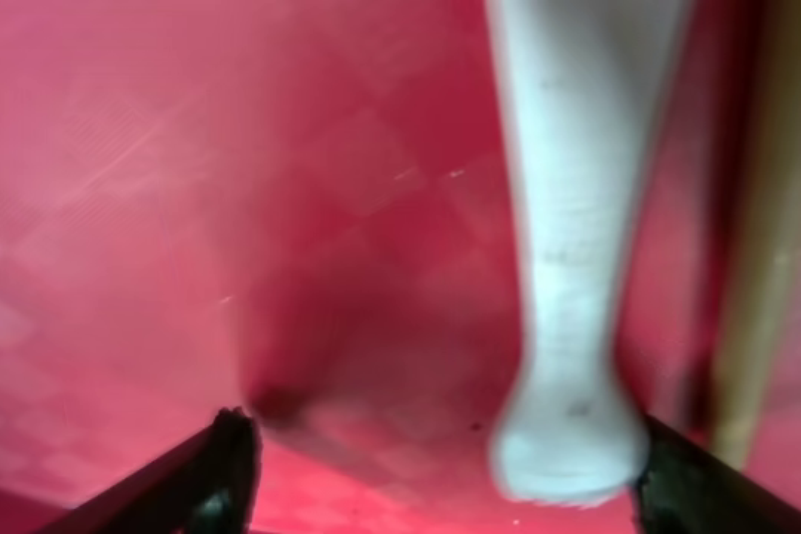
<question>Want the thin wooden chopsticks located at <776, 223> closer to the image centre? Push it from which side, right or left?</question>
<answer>right</answer>
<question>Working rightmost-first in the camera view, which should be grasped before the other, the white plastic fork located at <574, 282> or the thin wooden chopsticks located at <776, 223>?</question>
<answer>the thin wooden chopsticks</answer>
